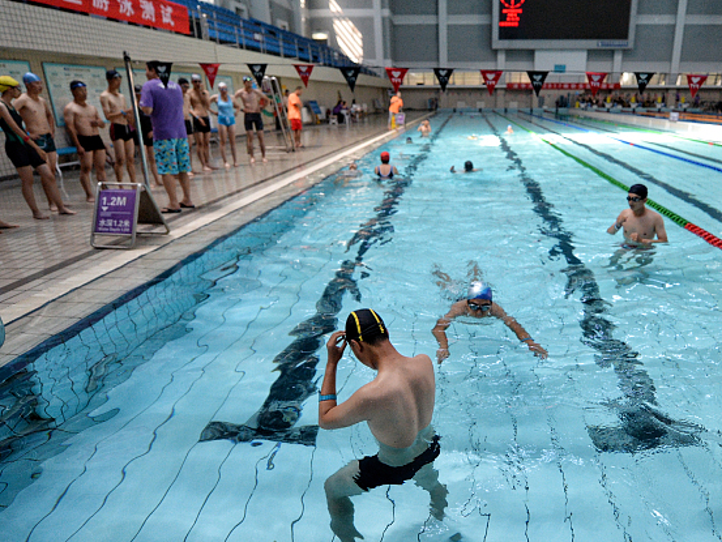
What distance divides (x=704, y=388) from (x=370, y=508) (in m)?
1.91

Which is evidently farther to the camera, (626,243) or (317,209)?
(317,209)

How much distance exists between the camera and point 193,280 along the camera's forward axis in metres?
4.41

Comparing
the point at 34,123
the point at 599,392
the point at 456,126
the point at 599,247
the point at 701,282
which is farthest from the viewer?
the point at 456,126

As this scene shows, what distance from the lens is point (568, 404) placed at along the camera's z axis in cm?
261

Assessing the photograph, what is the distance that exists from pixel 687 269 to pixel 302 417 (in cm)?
355

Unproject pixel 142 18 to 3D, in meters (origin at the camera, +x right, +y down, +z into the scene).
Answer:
(-3.58, -4.28, 9.21)

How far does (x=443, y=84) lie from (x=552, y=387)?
15322 millimetres

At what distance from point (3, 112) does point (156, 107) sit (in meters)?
1.33

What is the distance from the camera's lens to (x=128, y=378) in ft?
10.4

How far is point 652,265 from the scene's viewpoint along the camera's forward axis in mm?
4221

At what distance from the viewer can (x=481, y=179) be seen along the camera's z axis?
8.37 metres

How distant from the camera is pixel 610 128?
1754 cm

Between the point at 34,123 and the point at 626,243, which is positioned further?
the point at 34,123

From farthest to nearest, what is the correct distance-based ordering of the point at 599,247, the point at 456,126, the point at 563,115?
1. the point at 563,115
2. the point at 456,126
3. the point at 599,247

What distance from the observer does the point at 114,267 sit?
4.39m

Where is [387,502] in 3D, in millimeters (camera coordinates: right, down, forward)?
(122, 931, 2125)

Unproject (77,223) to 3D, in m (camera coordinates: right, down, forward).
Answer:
(-2.83, -0.50, 5.80)

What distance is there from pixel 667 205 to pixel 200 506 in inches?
263

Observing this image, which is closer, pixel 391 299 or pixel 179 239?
pixel 391 299

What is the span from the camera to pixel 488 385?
2840 mm

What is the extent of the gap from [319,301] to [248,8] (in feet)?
70.4

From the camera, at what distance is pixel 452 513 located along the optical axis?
2.04 m
